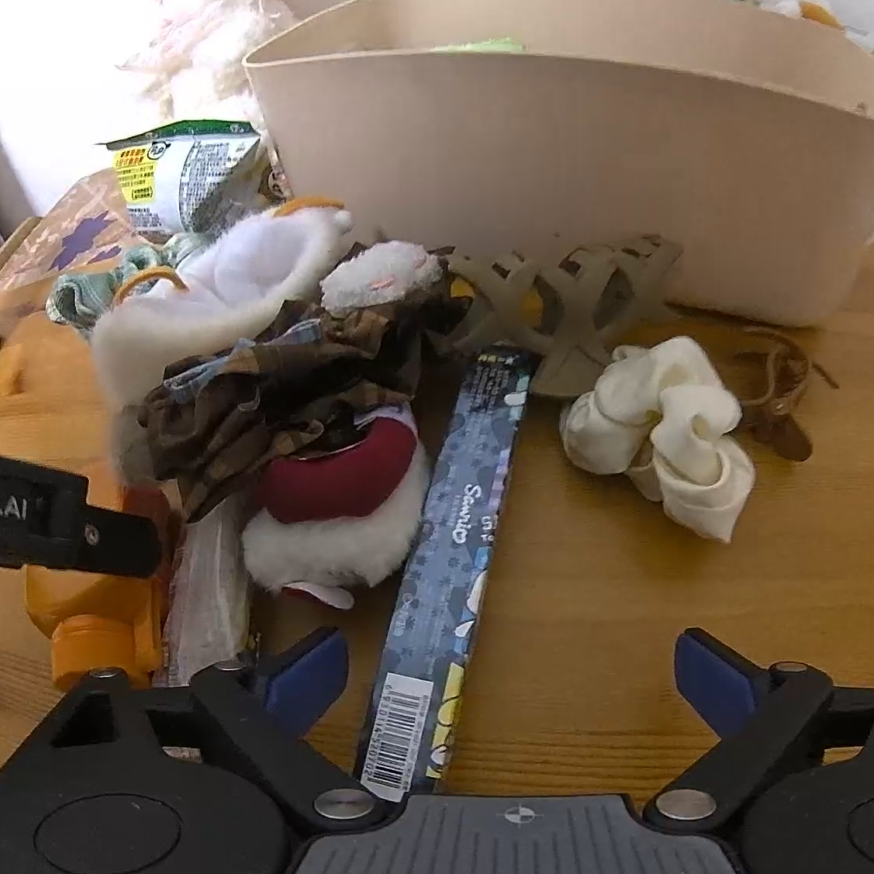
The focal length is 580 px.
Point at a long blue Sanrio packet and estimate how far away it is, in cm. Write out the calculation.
Pixel: (457, 523)
Edges: (407, 563), (486, 580)
Size in the image = √((486 − 407)² + (580 − 563)²) = 81 px
Physical size ≈ 2.3 cm
Distance = focal length × physical size ÷ size in the image = 580 × 2.3 ÷ 81 = 16.5 cm
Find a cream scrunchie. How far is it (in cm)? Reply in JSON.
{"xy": [667, 430], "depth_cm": 16.3}
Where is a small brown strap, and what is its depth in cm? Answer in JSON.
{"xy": [774, 391], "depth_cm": 20.1}
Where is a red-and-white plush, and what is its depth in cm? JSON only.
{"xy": [337, 516], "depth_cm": 15.1}
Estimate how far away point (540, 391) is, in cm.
19.9
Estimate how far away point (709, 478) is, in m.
0.16
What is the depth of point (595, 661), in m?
0.17
